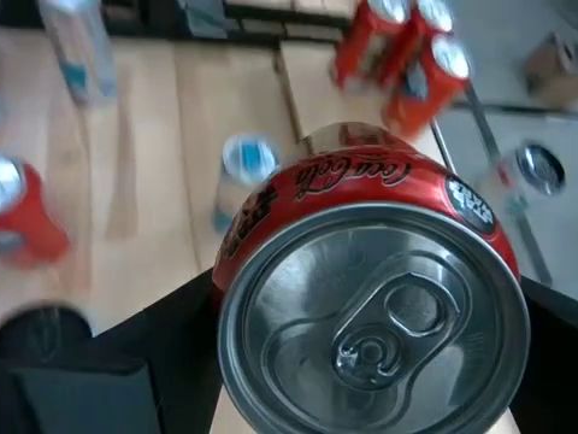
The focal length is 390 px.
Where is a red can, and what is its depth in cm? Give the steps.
Pixel: (381, 18)
Edges: (349, 32), (386, 50)
Apparent size = sqrt((386 - 349)**2 + (50 - 32)**2) = 41 px
Actual size ~ 4.9 cm
Distance from the camera = focal length * actual size / apparent size = 390 * 4.9 / 41 = 46.6 cm
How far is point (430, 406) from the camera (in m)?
0.074
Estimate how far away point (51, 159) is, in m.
0.416
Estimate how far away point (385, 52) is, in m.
0.477
